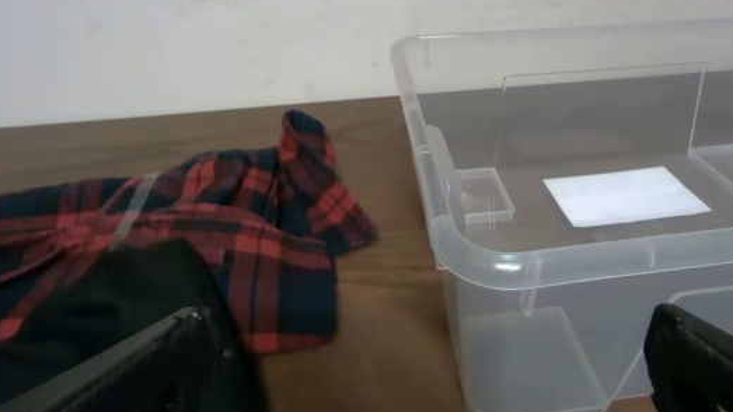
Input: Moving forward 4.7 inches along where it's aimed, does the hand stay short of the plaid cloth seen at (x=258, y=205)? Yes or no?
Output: Yes
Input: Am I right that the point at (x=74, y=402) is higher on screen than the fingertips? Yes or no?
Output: No
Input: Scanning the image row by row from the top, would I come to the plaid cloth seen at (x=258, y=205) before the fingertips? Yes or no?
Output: Yes
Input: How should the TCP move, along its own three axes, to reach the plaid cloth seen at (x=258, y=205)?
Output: Left 4.7 inches, down 3.9 inches and forward 8.6 inches
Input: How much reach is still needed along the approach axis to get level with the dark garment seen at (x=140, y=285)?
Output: Approx. 5.0 inches
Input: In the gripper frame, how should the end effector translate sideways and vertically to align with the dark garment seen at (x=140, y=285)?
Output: Left 6.1 inches and down 3.8 inches
